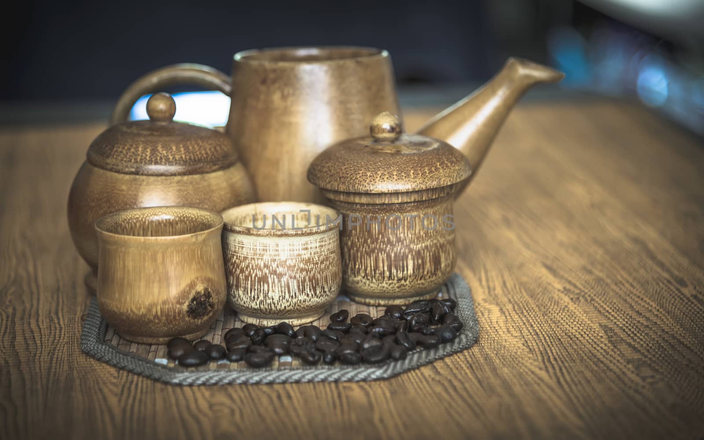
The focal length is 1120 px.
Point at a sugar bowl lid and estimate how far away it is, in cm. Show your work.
Position in the image: (388, 162)
Edges: (310, 165), (465, 159)
Apparent size = sqrt((465 - 310)^2 + (165 - 159)^2) = 155 px
Real size ≈ 6.6 cm
Distance from the camera = focal length * real size / apparent size = 1120 * 6.6 / 155 = 47.7 cm
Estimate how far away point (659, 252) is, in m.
0.567
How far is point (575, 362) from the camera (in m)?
0.442
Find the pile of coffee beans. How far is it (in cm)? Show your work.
Position in the image: (332, 339)
Edges: (170, 355), (461, 324)
Apparent size = sqrt((461 - 170)^2 + (355 - 324)^2) = 293 px
Real size ≈ 11.8 cm
Distance from the camera = focal length * real size / apparent size = 1120 * 11.8 / 293 = 45.1 cm
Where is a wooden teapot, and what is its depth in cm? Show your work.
Position in the image: (329, 103)
Edges: (115, 110), (562, 75)
Apparent size = sqrt((562 - 115)^2 + (110 - 75)^2) = 448 px
Real size ≈ 21.4 cm
Distance from the camera = focal length * real size / apparent size = 1120 * 21.4 / 448 = 53.5 cm
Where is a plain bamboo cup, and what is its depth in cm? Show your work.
Position in the image: (160, 273)
Edges: (158, 343), (164, 206)
Apparent size = sqrt((164 - 158)^2 + (343 - 206)^2) = 137 px
Real size ≈ 5.4 cm
Distance from the camera = focal length * real size / apparent size = 1120 * 5.4 / 137 = 44.1 cm
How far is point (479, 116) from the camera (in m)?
0.540
